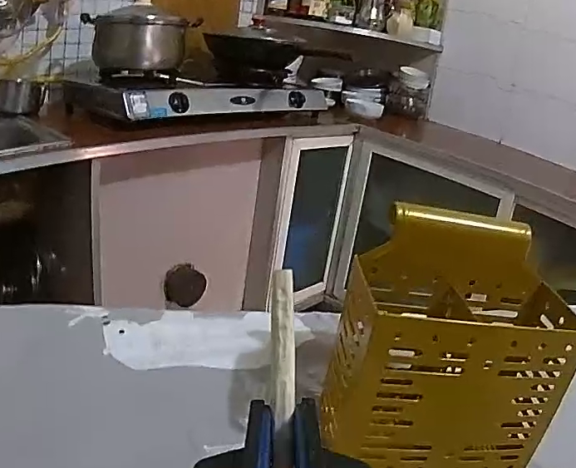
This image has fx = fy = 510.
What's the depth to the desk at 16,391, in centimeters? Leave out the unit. 32.5
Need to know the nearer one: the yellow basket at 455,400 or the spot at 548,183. yellow basket at 455,400
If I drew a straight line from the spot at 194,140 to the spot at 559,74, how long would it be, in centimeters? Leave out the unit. 137.1
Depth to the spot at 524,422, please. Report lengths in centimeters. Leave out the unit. 30.5
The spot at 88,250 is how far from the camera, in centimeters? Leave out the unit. 108.9
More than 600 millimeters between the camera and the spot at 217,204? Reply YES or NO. YES
